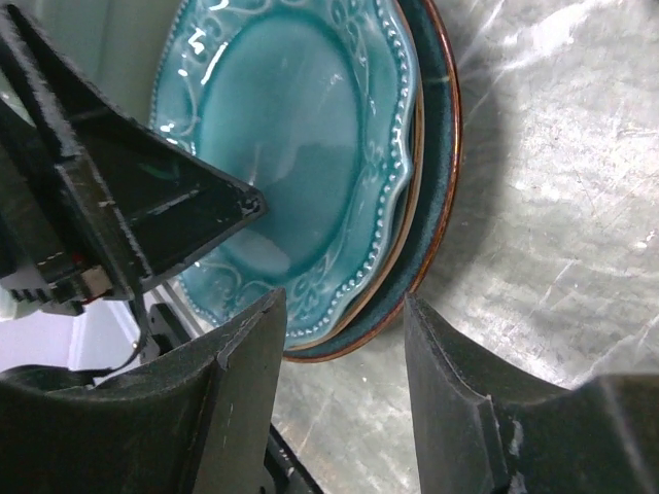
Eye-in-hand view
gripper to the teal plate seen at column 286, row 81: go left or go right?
left
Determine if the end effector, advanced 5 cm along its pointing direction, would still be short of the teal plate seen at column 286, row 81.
yes
